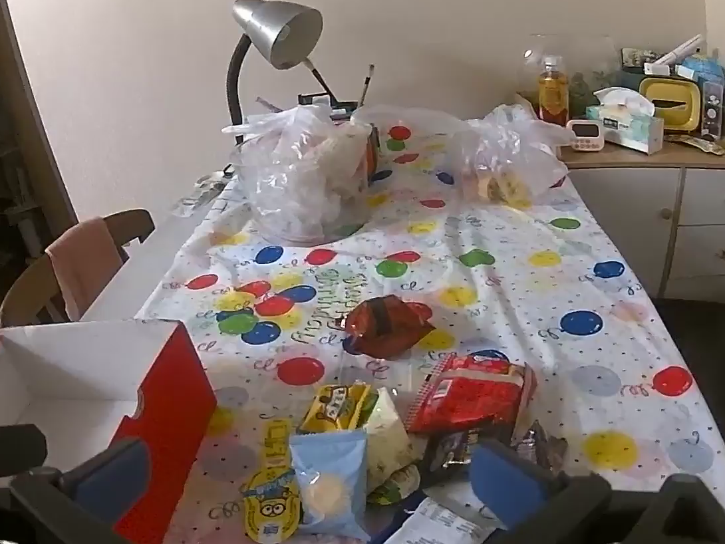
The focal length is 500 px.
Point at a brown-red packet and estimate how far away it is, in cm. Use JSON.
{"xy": [387, 323], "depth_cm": 48.6}
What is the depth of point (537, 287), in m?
0.556
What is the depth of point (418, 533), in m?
0.330
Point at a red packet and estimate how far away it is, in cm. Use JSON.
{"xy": [469, 399], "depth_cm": 40.5}
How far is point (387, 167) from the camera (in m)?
0.929
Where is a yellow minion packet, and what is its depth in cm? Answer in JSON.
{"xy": [270, 497], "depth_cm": 38.3}
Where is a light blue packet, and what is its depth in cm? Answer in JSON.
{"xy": [330, 483], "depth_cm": 35.2}
